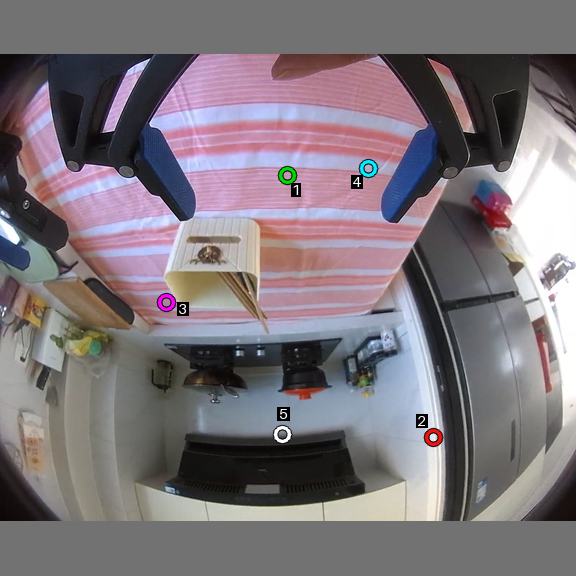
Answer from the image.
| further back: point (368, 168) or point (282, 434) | Point (282, 434) |
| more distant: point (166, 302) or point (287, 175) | Point (166, 302) |
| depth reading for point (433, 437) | 50 centimetres |
